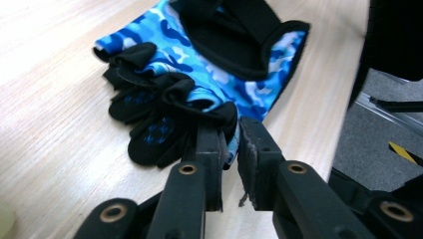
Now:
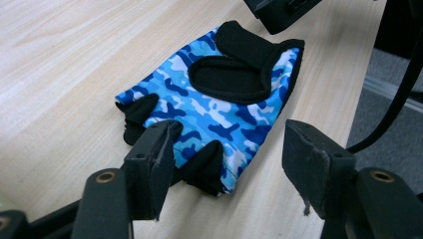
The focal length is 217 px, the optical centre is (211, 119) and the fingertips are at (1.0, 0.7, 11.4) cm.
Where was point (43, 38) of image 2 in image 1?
out of view
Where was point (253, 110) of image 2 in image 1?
[250, 88]
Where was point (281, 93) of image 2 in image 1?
[281, 76]
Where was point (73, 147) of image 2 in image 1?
[47, 118]
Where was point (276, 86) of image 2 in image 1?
[275, 68]
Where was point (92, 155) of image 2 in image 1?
[70, 128]
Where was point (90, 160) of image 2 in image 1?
[67, 133]
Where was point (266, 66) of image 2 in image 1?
[268, 43]
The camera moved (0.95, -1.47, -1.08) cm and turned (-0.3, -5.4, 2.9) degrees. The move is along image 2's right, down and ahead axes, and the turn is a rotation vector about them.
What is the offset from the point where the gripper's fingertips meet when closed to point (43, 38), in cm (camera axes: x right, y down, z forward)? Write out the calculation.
Match in image 1: out of view, so can't triangulate
Estimated depth ≈ 18.0 cm
Right of the camera ≈ -14.1 cm
Down from the camera ≈ -6.8 cm
Offset = (right, down, depth) - fingertips = (-14.1, -6.8, 18.0) - (1.0, 0.7, 11.4) = (-15.1, -7.5, 6.6) cm
If I closed now, would that point be between the fingertips? no
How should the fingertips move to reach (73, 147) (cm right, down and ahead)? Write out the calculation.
Match in image 1: (47, 118)
Lens distortion: small
Corrected for the turn = (47, 118) rotated by (0.3, 5.4, -2.9) degrees = (77, 124)
Disparity in y = 124 - 147 = -23 px
Pixels from centre = 124 - 119 = 5 px
Depth = (focal length × move down - pixels from centre × move ahead) / disparity = (217 × (-1.47) - 5 × (-1.08)) / (-23) = (-318.99 - (-5.4)) / (-23) = -313.59 / (-23) = 13.6 cm
Right of the camera = (x - centre x) × depth / focal length = (73 - 211) × 13.6 / 217 = -8.6 cm
Down from the camera = (y - centre y) × depth / focal length = (147 - 119) × 13.6 / 217 = 1.8 cm
Offset = (right, down, depth) - fingertips = (-8.6, 1.8, 13.6) - (1.0, 0.7, 11.4) = (-9.6, 1.1, 2.2) cm
If I closed now, would that point be between the fingertips? no
